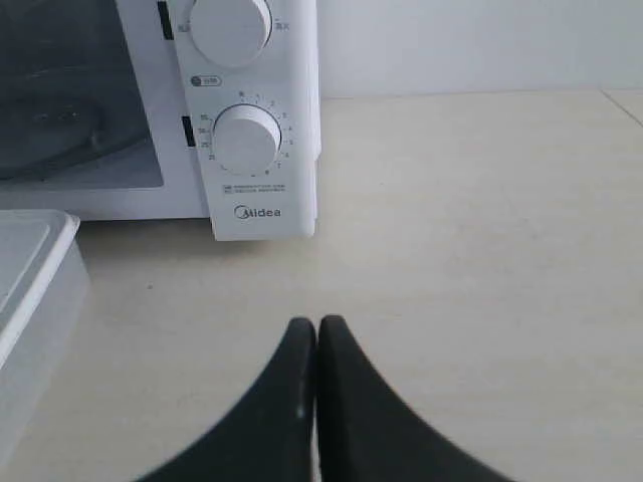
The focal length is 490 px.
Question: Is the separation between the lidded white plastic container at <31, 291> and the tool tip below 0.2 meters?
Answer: no

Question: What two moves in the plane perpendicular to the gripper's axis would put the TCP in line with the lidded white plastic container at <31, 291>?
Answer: 17 centimeters to the left; 7 centimeters down

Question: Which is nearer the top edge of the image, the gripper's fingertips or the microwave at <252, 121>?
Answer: the microwave at <252, 121>

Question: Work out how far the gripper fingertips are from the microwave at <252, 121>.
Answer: 23 centimeters

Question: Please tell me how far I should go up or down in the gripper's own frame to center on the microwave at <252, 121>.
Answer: 2 centimeters up

